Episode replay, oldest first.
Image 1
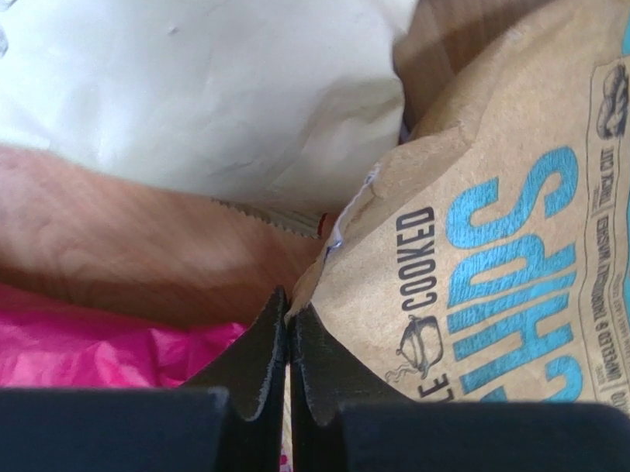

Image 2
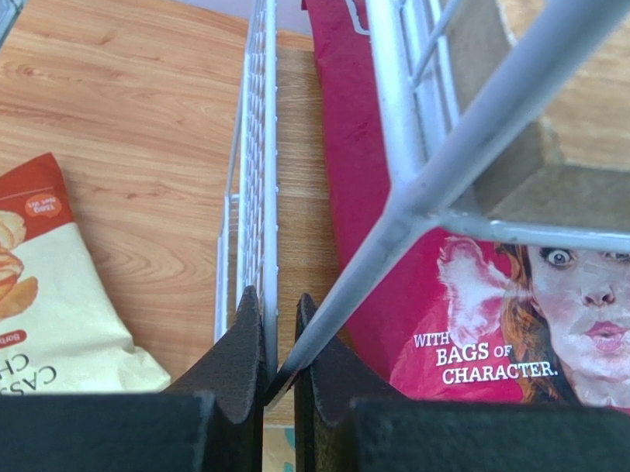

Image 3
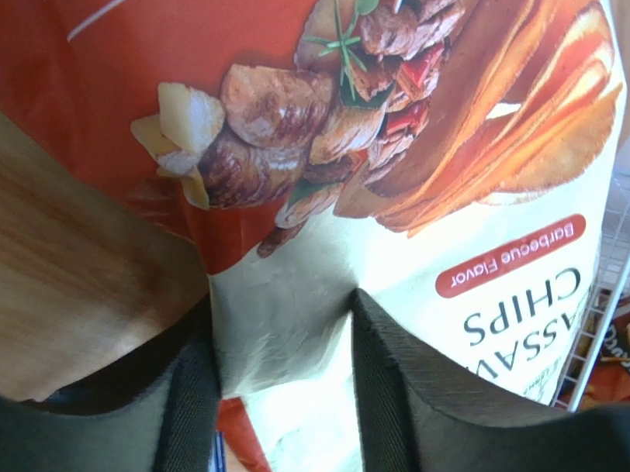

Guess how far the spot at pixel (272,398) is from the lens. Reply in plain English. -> Along the camera's viewing axis, the spot at pixel (272,398) is 5.7 inches out.
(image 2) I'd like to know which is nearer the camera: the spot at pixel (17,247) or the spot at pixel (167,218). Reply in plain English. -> Of the spot at pixel (17,247) and the spot at pixel (167,218), the camera is closer to the spot at pixel (17,247).
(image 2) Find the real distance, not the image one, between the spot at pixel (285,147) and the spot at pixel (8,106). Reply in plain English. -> The Euclidean distance from the spot at pixel (285,147) to the spot at pixel (8,106) measures 15.7 inches.
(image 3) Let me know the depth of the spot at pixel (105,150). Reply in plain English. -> In camera coordinates, the spot at pixel (105,150) has a depth of 3.7 inches.
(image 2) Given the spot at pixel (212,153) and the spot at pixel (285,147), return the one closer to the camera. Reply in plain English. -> Of the two, the spot at pixel (212,153) and the spot at pixel (285,147), the one nearest the camera is the spot at pixel (285,147).
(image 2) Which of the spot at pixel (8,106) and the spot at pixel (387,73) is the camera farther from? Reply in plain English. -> When the spot at pixel (8,106) and the spot at pixel (387,73) are compared by camera distance, the farther is the spot at pixel (8,106).
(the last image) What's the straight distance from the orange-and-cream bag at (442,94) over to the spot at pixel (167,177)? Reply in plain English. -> The segment joining the orange-and-cream bag at (442,94) and the spot at pixel (167,177) has a length of 2.7 inches.
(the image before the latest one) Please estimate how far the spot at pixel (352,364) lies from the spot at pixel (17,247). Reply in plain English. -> Between the spot at pixel (352,364) and the spot at pixel (17,247), the distance is 14.1 inches.
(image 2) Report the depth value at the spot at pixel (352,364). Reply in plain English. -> The spot at pixel (352,364) is at a depth of 3.6 inches.
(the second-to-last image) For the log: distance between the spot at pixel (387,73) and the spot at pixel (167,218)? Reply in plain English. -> The spot at pixel (167,218) lies at a distance from the spot at pixel (387,73) of about 17.2 inches.
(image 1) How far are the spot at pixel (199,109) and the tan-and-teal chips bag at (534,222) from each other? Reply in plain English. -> The straight-line distance between the spot at pixel (199,109) and the tan-and-teal chips bag at (534,222) is 4.8 inches.
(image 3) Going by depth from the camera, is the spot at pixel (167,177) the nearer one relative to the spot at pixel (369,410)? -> Yes.
